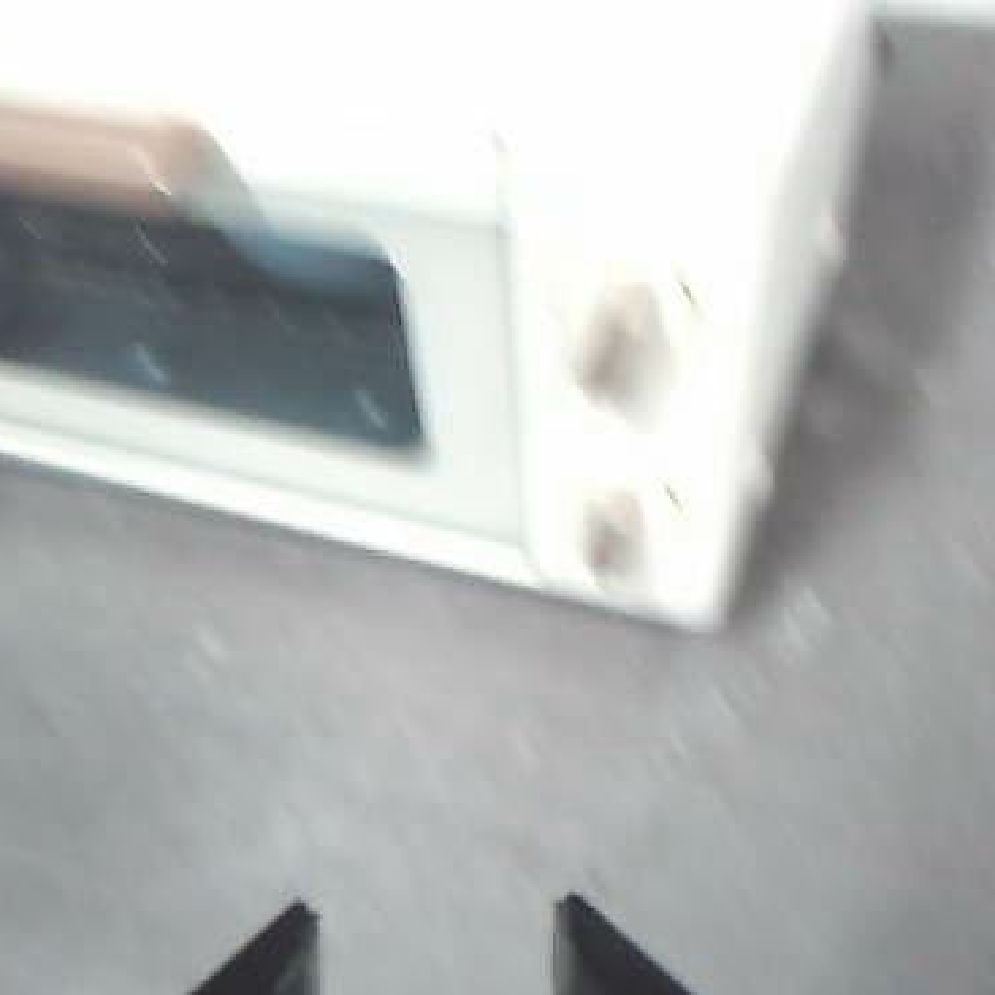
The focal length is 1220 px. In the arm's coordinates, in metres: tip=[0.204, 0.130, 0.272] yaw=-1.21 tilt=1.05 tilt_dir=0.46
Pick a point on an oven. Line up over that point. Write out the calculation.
Oven: pixel (359, 296)
Where the gripper would land: below the picture
Offset right in the picture ≈ -0.039 m
Offset up in the picture ≈ 0.248 m
Picture right, in the arm's axes = (cos(yaw), sin(yaw)) = (cos(-1.21), sin(-1.21)) = (0.353, -0.936)
Picture up, in the arm's axes = (-sin(yaw), cos(yaw)) = (0.936, 0.353)
Move = offset right × picture right + offset up × picture up = -0.039 × (0.353, -0.936) + 0.248 × (0.936, 0.353) = (0.218, 0.124) m
New position = tip + move = (0.204, 0.130) + (0.218, 0.124) = (0.422, 0.254) m
Distance to move = √(0.218² + 0.124²) = 0.251 m
Lined up to begin with (within 0.02 m)? 0.251 ≥ 0.02, so no
